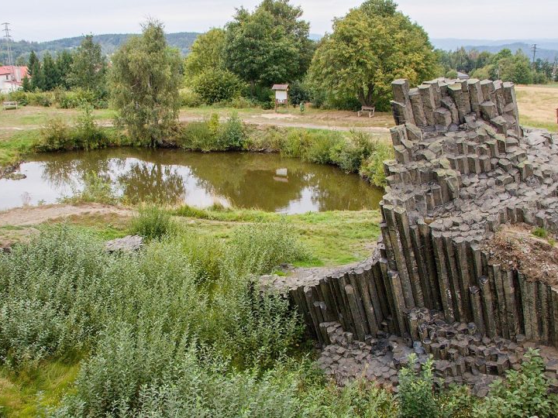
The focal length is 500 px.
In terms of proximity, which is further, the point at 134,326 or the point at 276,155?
the point at 276,155

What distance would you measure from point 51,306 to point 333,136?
2159 centimetres

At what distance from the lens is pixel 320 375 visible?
6.95m

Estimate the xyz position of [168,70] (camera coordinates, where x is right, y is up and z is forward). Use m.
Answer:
(-6.56, 8.21, 29.65)

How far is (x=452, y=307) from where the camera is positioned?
6.85 m

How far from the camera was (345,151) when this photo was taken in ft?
83.3

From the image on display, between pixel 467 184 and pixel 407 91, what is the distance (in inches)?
66.9

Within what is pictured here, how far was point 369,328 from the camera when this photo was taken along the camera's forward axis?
7.54m

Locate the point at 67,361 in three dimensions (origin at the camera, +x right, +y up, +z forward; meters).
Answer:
(-3.00, -2.15, 7.02)

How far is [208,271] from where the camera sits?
9.92 metres

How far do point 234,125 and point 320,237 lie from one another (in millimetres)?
18978

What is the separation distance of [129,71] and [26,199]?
11.5 m

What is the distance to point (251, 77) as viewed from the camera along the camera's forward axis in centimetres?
4267

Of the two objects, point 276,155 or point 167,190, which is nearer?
point 167,190

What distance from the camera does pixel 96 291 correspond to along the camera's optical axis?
26.3ft

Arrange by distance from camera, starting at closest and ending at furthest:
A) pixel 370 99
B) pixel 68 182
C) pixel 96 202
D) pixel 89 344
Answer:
pixel 89 344 → pixel 96 202 → pixel 68 182 → pixel 370 99

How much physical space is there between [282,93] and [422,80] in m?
10.1

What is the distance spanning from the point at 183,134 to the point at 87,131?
5.91 meters

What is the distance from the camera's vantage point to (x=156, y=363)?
6022mm

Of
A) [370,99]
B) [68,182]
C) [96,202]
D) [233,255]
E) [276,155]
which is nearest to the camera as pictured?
[233,255]

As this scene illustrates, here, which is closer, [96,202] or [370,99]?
[96,202]

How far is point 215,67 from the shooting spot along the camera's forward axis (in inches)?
1832

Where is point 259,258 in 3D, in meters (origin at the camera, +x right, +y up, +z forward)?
(-0.40, -1.00, 10.20)
